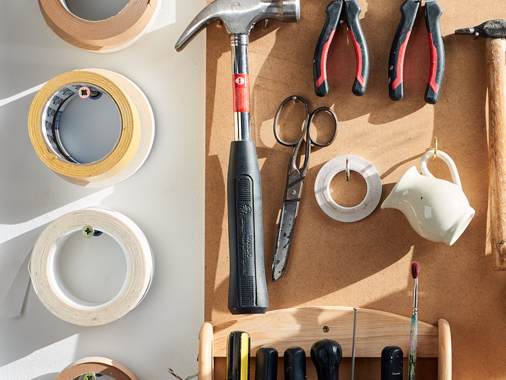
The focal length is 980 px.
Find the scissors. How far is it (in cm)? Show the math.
Position in the image: (294, 176)
Edge pixels: (275, 279), (306, 101)
Apparent size = √((306 - 275)² + (279 - 101)²) = 181 px
True size ≈ 18.8 cm
Depth = focal length × true size / apparent size = 980 × 18.8 / 181 = 101.8 cm
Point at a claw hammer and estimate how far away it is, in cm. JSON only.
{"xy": [244, 142], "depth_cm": 98.6}
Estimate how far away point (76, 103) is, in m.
1.04
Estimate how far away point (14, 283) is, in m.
1.08
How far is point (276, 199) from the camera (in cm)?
104.3
